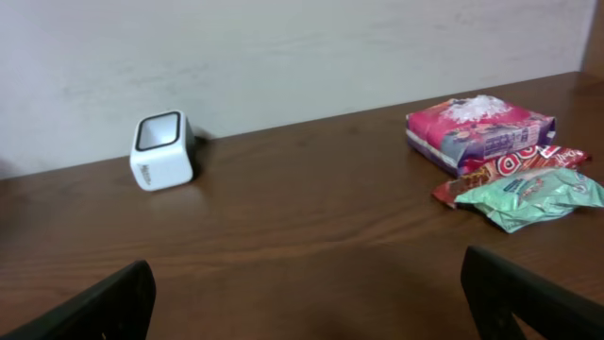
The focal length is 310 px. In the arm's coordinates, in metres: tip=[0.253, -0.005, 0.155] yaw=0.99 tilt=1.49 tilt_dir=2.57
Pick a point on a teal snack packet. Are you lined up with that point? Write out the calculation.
Teal snack packet: at (538, 195)
Going straight down, the gripper lands: below the image
Error right in the image: about 0.207 m
Error up in the image: about 0.174 m
Image right, in the arm's axes = (cos(yaw), sin(yaw)) = (cos(0.99), sin(0.99)) = (0.549, 0.836)
Image up, in the arm's axes = (-sin(yaw), cos(yaw)) = (-0.836, 0.549)
Move = error right * image right + error up * image up = 0.207 * (0.549, 0.836) + 0.174 * (-0.836, 0.549) = (-0.032, 0.269) m
Goal = tip + move = (0.253, -0.005) + (-0.032, 0.269) = (0.221, 0.264) m
Length of the move = sqrt((-0.032)^2 + 0.269^2) = 0.271 m
Lined up (within 0.02 m)? 0.271 >= 0.02, so no
